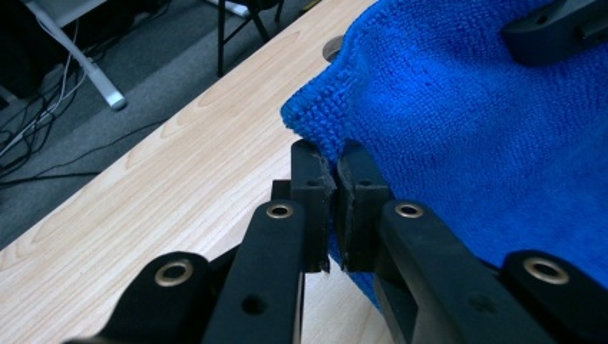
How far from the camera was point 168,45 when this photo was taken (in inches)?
63.21

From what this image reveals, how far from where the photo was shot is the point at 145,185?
266 mm

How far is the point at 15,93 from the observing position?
151.7 centimetres

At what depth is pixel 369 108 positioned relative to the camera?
0.11 metres

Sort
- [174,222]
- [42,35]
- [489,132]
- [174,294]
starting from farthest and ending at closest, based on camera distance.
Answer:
[42,35] → [174,222] → [489,132] → [174,294]

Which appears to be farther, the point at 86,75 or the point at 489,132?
the point at 86,75

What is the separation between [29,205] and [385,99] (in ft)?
4.95

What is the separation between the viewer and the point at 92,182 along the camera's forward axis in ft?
0.91

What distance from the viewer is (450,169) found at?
126mm

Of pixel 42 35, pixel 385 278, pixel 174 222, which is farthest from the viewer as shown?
pixel 42 35

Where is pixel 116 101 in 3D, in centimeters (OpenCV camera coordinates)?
(-82.6, -31.4, 137.2)

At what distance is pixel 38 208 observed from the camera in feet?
3.78

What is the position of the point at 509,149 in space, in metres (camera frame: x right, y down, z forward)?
(0.092, -0.010, 0.136)

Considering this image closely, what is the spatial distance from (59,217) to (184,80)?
1277 mm

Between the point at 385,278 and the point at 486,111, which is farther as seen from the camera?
the point at 486,111

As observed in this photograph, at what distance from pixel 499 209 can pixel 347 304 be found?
0.10 metres

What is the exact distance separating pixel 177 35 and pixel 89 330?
5.712 ft

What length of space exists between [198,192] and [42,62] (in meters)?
1.91

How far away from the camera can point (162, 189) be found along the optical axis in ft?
0.85

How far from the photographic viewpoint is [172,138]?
0.955 ft

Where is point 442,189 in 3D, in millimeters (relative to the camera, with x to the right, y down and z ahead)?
(57, 8, 127)

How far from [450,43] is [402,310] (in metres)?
0.10

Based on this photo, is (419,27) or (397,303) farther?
(419,27)
